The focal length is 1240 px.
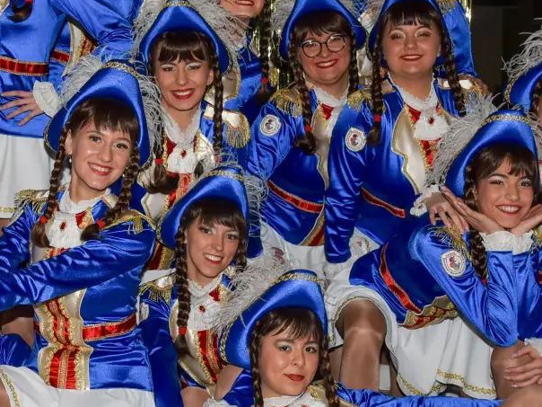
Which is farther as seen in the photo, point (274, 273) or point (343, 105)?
point (343, 105)

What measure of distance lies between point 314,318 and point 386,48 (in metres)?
1.24

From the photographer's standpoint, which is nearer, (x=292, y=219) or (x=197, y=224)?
(x=197, y=224)

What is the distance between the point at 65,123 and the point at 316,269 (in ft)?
3.82

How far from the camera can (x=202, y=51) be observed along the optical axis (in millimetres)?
3636

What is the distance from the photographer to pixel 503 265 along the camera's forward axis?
3.41 metres

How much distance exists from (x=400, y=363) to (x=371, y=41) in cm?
105

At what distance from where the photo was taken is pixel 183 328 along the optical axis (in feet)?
10.9

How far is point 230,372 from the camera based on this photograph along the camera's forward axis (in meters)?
3.29

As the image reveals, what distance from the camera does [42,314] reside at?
10.5 feet

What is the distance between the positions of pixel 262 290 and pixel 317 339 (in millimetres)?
178

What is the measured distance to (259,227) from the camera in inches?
156

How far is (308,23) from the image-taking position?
158 inches

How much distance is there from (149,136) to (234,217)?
31cm

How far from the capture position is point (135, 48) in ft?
12.3

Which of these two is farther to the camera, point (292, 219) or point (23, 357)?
point (292, 219)

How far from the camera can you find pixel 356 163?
13.0 feet

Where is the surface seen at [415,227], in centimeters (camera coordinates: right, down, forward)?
(42, 7, 363)

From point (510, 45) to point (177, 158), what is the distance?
2.02 m

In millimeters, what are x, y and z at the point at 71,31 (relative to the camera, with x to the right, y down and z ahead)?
(-652, -560, 4036)

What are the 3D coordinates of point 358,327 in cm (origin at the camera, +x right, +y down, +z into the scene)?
(25, 36, 365)
